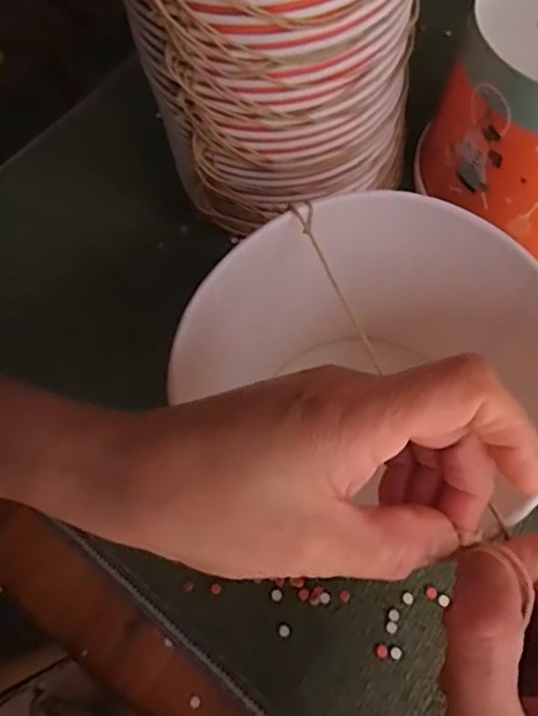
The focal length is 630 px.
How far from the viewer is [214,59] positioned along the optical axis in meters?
0.303

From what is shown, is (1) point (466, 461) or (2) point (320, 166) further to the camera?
(2) point (320, 166)

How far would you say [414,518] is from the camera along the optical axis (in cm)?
20.7

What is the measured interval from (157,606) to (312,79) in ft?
0.975

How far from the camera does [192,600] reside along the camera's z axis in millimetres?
362

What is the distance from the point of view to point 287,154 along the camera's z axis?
36.2 cm

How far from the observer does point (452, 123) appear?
14.97 inches

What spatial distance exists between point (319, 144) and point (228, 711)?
1.018ft

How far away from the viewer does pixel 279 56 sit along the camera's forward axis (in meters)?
0.296

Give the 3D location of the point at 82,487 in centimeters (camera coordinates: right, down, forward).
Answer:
(-5.8, 4.0, 20.5)

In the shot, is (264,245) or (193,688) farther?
(193,688)

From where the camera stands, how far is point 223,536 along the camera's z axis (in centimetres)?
19.0

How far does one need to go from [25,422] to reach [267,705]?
209 mm

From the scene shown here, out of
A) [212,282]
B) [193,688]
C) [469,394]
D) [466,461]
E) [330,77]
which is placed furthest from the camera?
[193,688]

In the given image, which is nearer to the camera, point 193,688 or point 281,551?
point 281,551

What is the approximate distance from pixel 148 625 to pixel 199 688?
0.042 m

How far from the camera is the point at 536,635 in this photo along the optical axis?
0.225 metres

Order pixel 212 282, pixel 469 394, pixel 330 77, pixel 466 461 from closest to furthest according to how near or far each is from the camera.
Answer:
pixel 469 394 < pixel 466 461 < pixel 212 282 < pixel 330 77

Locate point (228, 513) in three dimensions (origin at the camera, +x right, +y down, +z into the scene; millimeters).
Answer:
(-11, 44, 188)

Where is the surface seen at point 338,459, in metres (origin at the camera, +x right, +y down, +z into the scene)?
(0.020, 0.028, 0.186)

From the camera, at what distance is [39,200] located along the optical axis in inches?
19.31

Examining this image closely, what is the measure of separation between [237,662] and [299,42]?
318 millimetres

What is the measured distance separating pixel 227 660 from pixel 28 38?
3.266ft
